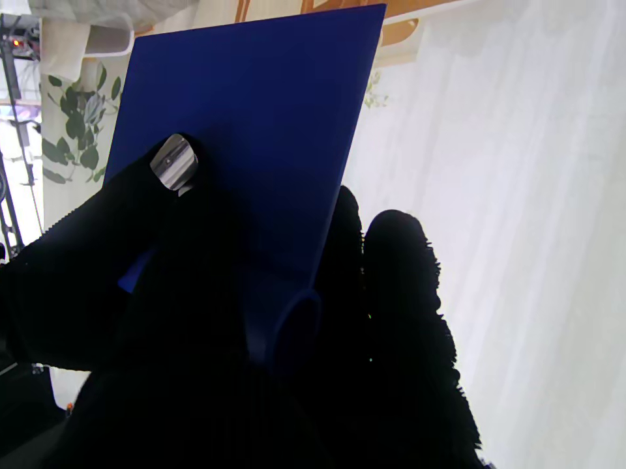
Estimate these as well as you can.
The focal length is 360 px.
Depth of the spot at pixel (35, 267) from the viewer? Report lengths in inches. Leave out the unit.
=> 5.0
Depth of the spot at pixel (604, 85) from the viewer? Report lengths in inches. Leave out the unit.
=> 10.2
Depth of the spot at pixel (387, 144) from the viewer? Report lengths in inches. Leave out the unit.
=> 14.1
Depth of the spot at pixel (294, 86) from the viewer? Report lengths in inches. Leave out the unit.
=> 4.2
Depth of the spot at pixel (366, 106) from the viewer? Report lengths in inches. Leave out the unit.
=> 14.9
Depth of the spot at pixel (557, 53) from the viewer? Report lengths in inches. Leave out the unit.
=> 11.0
